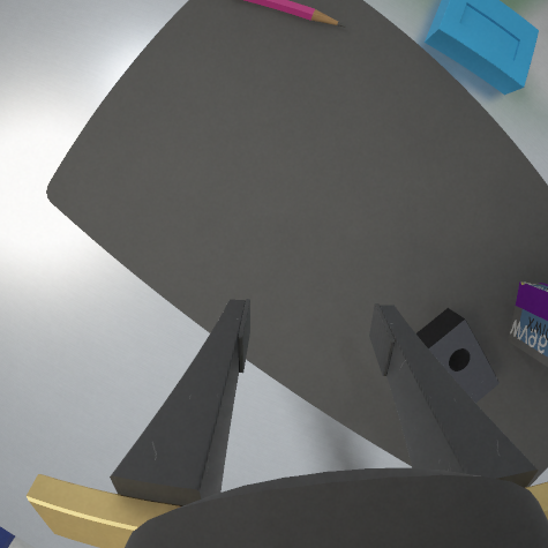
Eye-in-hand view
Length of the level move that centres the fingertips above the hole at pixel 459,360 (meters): 0.145
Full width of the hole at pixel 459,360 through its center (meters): 0.018
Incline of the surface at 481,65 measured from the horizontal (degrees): 89
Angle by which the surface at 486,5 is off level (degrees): 0
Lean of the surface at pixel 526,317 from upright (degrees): 0
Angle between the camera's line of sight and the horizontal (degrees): 79
